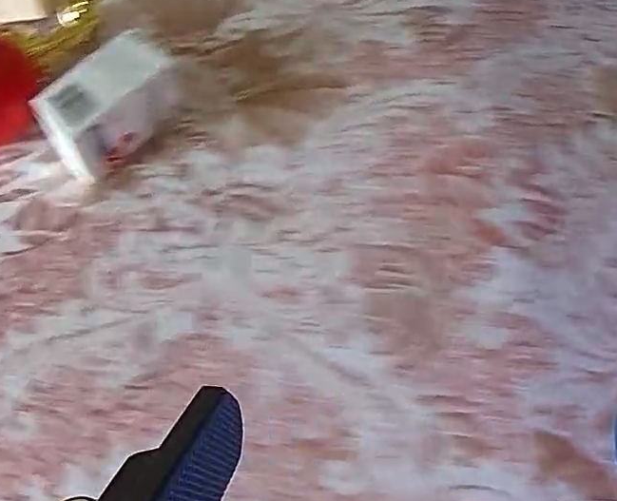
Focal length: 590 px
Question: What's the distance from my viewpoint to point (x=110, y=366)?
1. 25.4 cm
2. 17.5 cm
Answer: 1

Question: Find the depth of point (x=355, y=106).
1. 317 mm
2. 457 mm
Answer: 1

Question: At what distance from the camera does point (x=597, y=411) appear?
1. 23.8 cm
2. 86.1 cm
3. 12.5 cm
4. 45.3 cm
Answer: 1

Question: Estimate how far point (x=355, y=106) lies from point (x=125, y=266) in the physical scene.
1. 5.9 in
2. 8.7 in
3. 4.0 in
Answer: 1

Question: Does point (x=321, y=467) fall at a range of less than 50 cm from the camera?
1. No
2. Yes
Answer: 2

